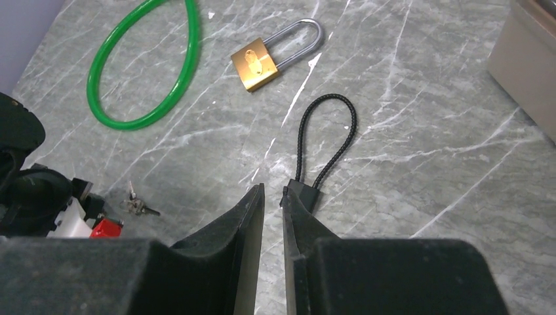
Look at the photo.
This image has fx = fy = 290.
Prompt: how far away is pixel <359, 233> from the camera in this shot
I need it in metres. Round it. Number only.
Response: 0.28

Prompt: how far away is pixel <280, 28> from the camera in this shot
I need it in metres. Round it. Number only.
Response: 0.36

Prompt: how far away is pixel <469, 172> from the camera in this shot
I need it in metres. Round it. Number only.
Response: 0.27

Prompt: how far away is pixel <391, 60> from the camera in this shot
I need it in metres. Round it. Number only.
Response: 0.31

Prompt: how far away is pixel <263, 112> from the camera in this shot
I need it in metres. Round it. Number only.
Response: 0.35

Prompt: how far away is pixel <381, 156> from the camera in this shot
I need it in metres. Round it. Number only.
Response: 0.29

